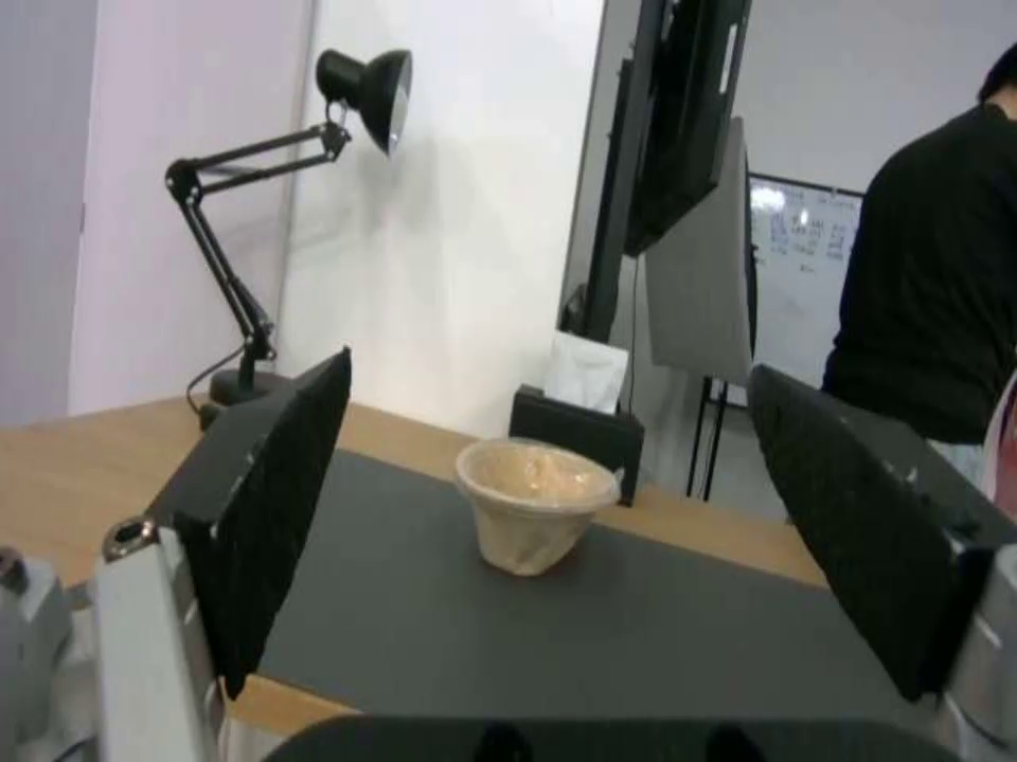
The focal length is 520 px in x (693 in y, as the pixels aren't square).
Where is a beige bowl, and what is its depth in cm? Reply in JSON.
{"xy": [541, 520], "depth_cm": 43.6}
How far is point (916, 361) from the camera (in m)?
1.208
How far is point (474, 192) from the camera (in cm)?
93.3
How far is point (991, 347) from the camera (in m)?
1.139
